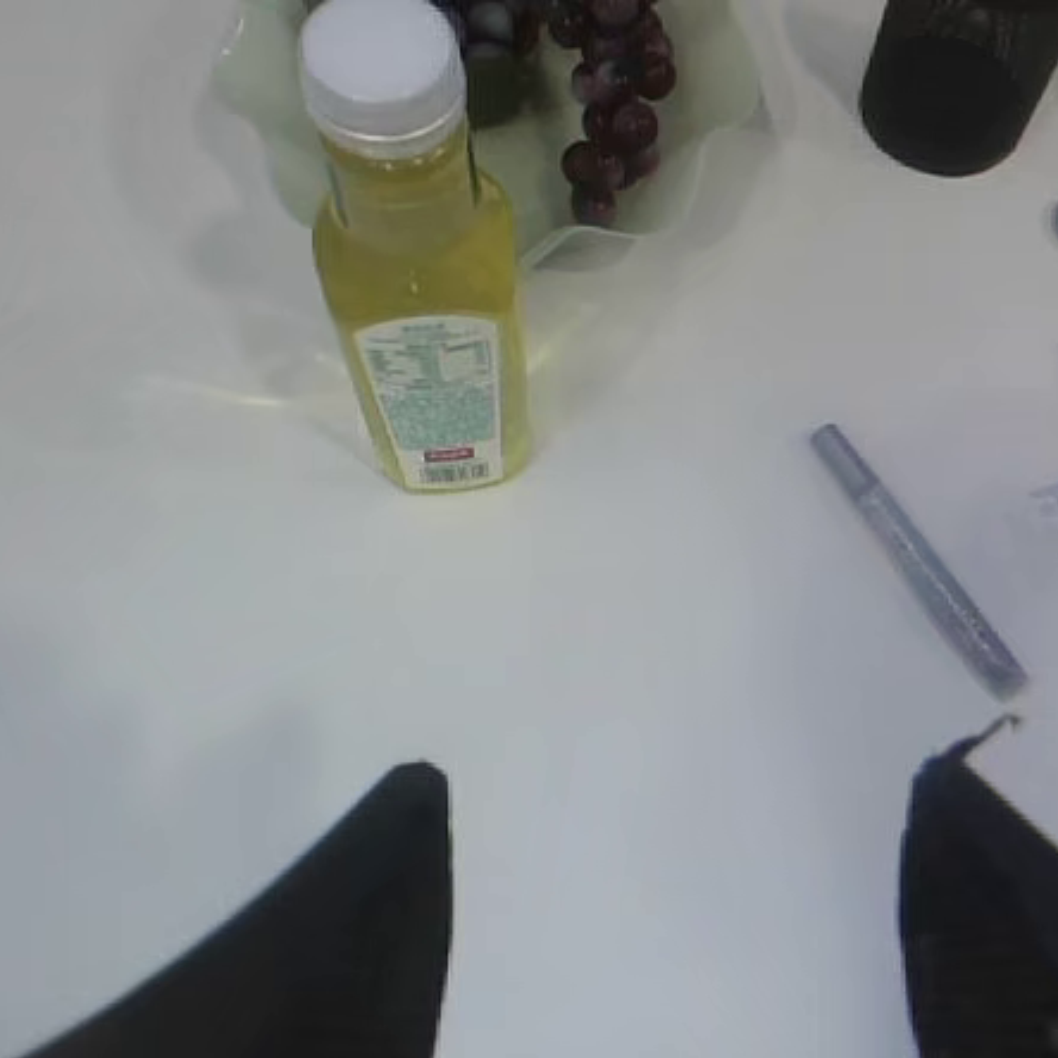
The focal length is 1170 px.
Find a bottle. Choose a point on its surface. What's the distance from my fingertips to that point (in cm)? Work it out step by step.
Where the fingertips would meet: pixel (679, 842), depth ≈ 12.0 cm
Bottle: pixel (413, 249), depth ≈ 32.8 cm
Ahead = object depth - fingertip depth = 32.8 - 12.0 = 20.8 cm
Right of the fingertips ≈ -7.0 cm
Down from the fingertips ≈ -11.1 cm
Total distance = √(ahead² + right² + down²) = √(20.8² + (-7.0)² + (-11.1)²) = 24.6 cm
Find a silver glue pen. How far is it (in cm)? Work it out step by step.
Location: (959, 620)
Edge pixels: (817, 430), (1014, 694)
Apparent size = √((1014 - 817)² + (694 - 430)²) = 329 px
Physical size ≈ 12.9 cm
Distance = focal length × physical size / apparent size = 1170 × 12.9 / 329 = 45.9 cm
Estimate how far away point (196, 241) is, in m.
0.494
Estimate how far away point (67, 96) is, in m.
0.516
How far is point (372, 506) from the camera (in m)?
0.456
